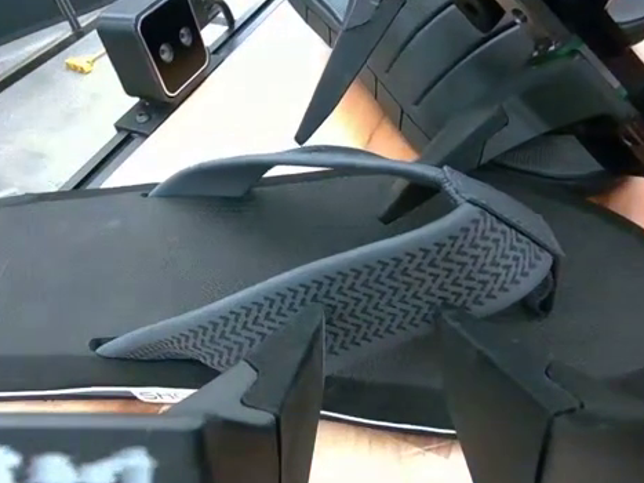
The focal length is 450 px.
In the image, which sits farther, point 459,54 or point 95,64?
point 95,64

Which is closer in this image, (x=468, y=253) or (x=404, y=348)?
(x=468, y=253)

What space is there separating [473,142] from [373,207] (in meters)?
0.050

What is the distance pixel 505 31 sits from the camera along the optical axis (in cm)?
16.2

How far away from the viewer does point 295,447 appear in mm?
70

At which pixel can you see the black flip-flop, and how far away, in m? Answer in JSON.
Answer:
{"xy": [305, 291], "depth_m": 0.118}

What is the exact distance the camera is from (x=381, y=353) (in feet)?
0.485

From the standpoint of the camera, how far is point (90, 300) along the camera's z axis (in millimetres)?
169

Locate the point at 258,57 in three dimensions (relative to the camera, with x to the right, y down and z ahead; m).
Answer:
(-0.040, -0.118, 0.286)

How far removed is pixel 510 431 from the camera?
0.221ft

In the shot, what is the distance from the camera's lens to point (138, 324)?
159 mm

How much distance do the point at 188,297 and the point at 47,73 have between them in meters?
2.116

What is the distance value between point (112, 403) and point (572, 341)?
157 mm

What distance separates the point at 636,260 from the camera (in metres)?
0.160

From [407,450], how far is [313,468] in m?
0.031

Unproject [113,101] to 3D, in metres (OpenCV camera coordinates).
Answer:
(-0.780, -0.526, 1.686)

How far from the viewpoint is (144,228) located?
7.38 inches

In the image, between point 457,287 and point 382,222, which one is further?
point 382,222
